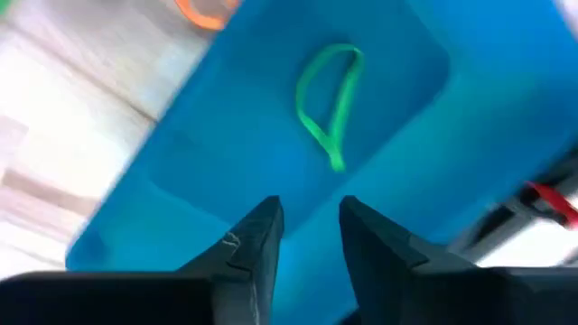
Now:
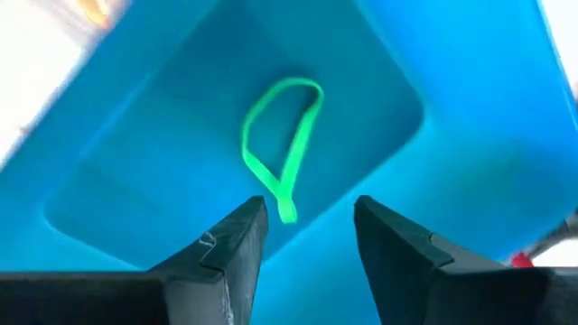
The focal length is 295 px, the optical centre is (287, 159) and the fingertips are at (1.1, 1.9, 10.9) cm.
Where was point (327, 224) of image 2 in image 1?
[372, 171]
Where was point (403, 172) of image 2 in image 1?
[435, 121]
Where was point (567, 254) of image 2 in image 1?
out of view
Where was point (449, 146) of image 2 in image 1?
[475, 93]
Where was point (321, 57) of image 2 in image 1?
[359, 24]
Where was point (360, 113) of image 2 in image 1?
[396, 71]
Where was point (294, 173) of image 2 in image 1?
[341, 129]
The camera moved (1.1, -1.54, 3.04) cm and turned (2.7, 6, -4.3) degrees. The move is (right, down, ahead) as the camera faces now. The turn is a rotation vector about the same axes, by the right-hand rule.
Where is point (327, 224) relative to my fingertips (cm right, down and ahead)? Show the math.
In image 1: (372, 171)
Lens distortion: small
With the camera's turn undone = (372, 171) rotated by (-2.7, -6, 4.3) degrees = (338, 190)
Disparity in y = 190 − 224 = -34 px
Pixels from centre = 190 − 159 = 31 px
Depth = (focal length × move down − pixels from centre × move ahead) ÷ disparity = (295 × (-1.54) − 31 × 3.04) ÷ (-34) = (-454.3 − 94.24) ÷ (-34) = -548.54 ÷ (-34) = 16.1 cm
Right of the camera = (x − centre x) × depth ÷ focal length = (327 − 287) × 16.1 ÷ 295 = 2.2 cm
Down from the camera = (y − centre y) × depth ÷ focal length = (224 − 159) × 16.1 ÷ 295 = 3.5 cm
From the fingertips = (right, down, depth) − fingertips = (2.2, 3.5, 16.1) − (1.1, 1.9, 10.9) = (1.1, 1.6, 5.2) cm
Is that point where the fingertips would close? no
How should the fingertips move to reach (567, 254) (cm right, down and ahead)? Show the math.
In image 1: out of view, so can't triangulate
Depth ≈ 20.1 cm
Right of the camera ≈ 19.4 cm
Down from the camera ≈ 6.5 cm
From the fingertips = (right, down, depth) − fingertips = (19.4, 6.5, 20.1) − (1.1, 1.9, 10.9) = (18.3, 4.6, 9.2) cm
Is that point where the fingertips would close? no
